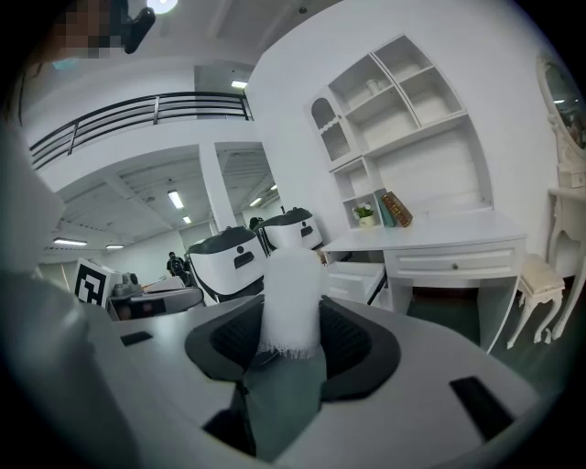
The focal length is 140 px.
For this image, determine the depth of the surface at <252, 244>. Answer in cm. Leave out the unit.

102.3

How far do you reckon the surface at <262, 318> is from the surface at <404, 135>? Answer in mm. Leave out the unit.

1005

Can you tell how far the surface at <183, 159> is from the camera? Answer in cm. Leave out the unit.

180.7

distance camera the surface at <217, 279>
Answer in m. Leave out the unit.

0.806

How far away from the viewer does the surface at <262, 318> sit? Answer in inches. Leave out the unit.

3.2

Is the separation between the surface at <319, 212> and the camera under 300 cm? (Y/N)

Y

